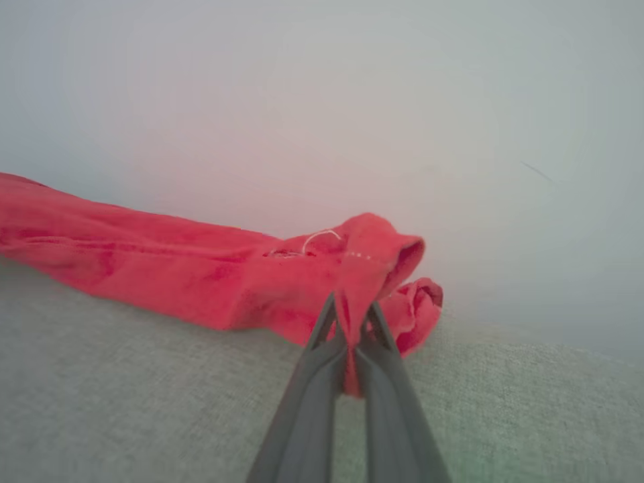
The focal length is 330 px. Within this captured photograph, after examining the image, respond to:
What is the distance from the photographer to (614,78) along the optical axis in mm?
170

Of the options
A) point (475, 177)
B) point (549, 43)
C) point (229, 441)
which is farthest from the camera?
point (475, 177)

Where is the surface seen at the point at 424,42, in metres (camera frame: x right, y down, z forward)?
(0.063, -0.122, 0.197)

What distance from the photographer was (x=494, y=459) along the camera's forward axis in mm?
127

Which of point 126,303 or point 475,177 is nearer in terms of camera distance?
point 126,303

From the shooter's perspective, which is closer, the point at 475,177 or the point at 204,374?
the point at 204,374

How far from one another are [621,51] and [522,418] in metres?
0.20

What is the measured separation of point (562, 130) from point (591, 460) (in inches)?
7.16

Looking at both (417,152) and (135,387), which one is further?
(417,152)

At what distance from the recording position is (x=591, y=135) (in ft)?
0.63

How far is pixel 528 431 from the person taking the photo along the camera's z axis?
0.14 meters

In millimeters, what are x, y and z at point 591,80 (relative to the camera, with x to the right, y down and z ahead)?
(156, -94, 175)

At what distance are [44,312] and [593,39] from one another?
325 mm

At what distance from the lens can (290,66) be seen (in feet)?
0.79

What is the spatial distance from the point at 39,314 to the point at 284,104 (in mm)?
204

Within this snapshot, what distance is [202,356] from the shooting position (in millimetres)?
154

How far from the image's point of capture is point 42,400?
14.1cm

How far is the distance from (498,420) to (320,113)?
0.22 meters

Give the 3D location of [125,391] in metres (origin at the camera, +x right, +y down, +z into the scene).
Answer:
(-0.081, 0.062, 0.141)

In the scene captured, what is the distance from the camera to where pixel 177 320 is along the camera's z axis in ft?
0.55

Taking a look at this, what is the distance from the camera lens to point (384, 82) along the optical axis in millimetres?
217

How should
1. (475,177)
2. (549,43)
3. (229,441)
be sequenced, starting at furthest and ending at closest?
1. (475,177)
2. (549,43)
3. (229,441)

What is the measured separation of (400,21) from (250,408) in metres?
0.23
